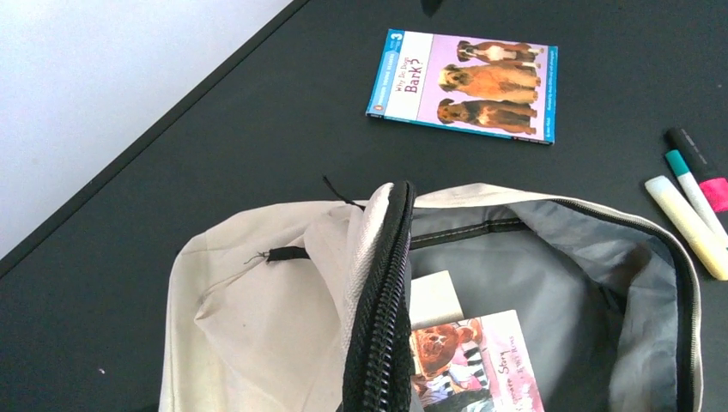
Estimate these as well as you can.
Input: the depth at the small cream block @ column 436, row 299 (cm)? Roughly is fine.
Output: 36 cm.
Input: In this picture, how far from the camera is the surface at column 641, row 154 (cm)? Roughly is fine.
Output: 43 cm.
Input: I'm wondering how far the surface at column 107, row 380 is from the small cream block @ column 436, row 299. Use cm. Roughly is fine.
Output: 35 cm.
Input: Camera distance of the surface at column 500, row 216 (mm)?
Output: 389 mm.
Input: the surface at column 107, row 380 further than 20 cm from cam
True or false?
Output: True.
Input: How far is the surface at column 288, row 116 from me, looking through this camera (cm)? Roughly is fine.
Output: 49 cm.
